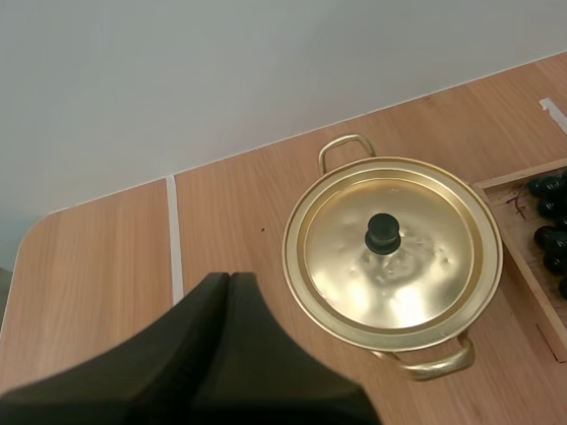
Query: Not the length, the width: how wide is the black knob at (x=382, y=236)?
A. 4.3 cm
B. 2.4 cm
Result: B. 2.4 cm
Query: Tell me the distance between the camera and the black knob at (x=382, y=236).
A. 50.7 cm
B. 29.7 cm
Result: B. 29.7 cm
